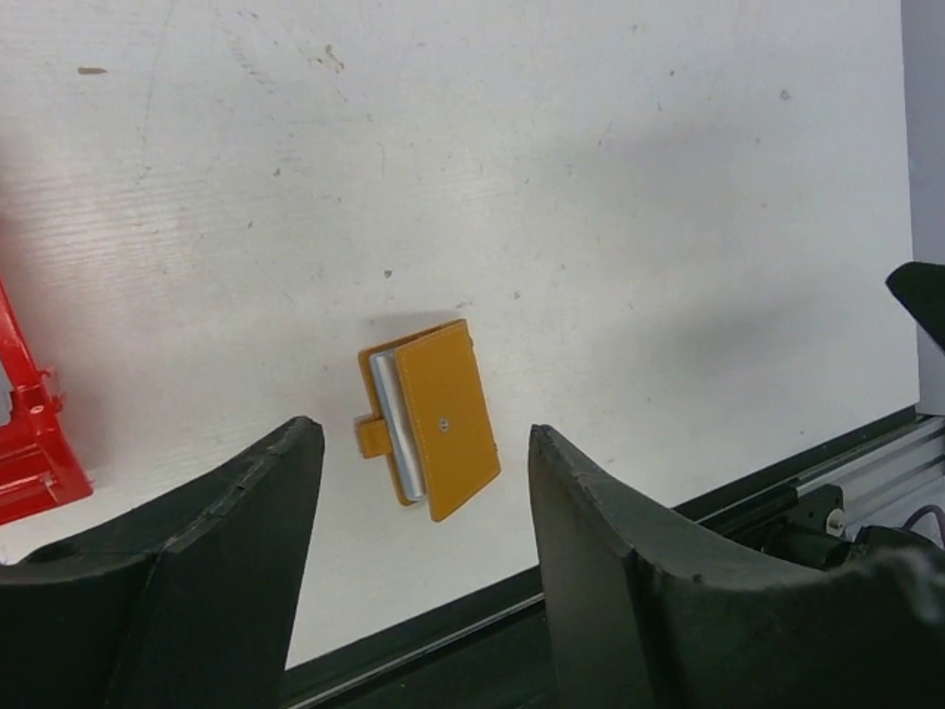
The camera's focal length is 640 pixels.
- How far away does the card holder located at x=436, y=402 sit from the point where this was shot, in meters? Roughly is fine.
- 0.38 meters
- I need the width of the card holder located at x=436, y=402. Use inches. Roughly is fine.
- 3 inches
